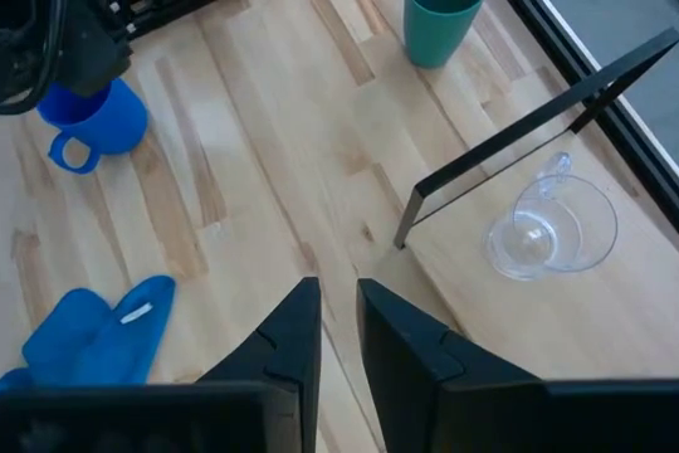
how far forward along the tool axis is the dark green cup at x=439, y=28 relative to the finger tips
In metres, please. approx. 0.35 metres
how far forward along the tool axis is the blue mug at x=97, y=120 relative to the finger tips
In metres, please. approx. 0.33 metres
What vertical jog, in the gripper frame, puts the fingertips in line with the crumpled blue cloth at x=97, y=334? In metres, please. 0.20 metres down
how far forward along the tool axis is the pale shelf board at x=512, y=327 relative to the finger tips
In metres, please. approx. 0.21 metres
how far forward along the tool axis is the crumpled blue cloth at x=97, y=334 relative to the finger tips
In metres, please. approx. 0.27 metres
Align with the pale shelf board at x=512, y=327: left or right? right
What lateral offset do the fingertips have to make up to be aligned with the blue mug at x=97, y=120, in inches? 9 inches to the left
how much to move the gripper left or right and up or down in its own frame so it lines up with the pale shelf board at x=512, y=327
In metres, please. 0.17 metres to the right, 0.16 metres down
